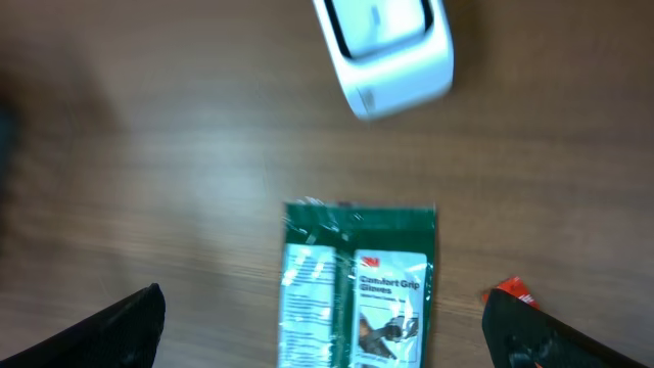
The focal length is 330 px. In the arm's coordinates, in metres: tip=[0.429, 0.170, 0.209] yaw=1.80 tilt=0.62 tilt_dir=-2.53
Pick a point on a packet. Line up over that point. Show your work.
Packet: at (360, 249)
Where the gripper would land: (384, 255)
Gap right in the image ~ -0.021 m
Gap up in the image ~ 0.004 m
Image right, in the arm's axes = (cos(yaw), sin(yaw)) = (cos(1.80), sin(1.80)) = (-0.227, 0.974)
Image up, in the arm's axes = (-sin(yaw), cos(yaw)) = (-0.974, -0.227)
Move = gap right * image right + gap up * image up = -0.021 * (-0.227, 0.974) + 0.004 * (-0.974, -0.227) = (0.001, -0.021) m
Goal = tip + move = (0.429, 0.170) + (0.001, -0.021) = (0.430, 0.149) m
Distance to move = sqrt(0.001**2 + (-0.021)**2) = 0.021 m
Already lined up (within 0.02 m)? 0.021 >= 0.02, so no
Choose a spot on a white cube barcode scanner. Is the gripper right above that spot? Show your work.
White cube barcode scanner: at (386, 35)
Where the gripper would land: (384, 255)
Gap right in the image ~ 0.010 m
Gap up in the image ~ 0.166 m
Image right, in the arm's axes = (cos(yaw), sin(yaw)) = (cos(1.80), sin(1.80)) = (-0.227, 0.974)
Image up, in the arm's axes = (-sin(yaw), cos(yaw)) = (-0.974, -0.227)
Move = gap right * image right + gap up * image up = 0.010 * (-0.227, 0.974) + 0.166 * (-0.974, -0.227) = (-0.164, -0.028) m
Goal = tip + move = (0.429, 0.170) + (-0.164, -0.028) = (0.265, 0.142) m
Distance to move = sqrt((-0.164)**2 + (-0.028)**2) = 0.166 m
Lined up (within 0.02 m)? 0.166 >= 0.02, so no
